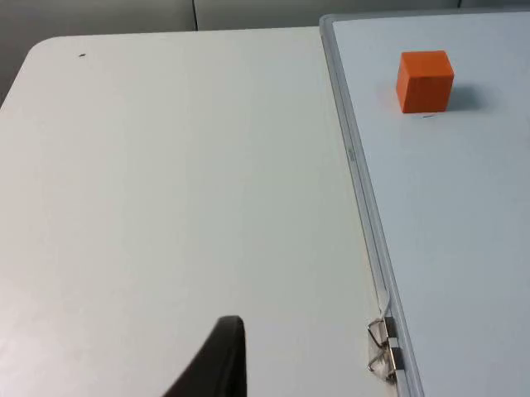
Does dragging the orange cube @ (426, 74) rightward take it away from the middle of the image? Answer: yes
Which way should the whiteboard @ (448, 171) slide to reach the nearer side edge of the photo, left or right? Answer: right
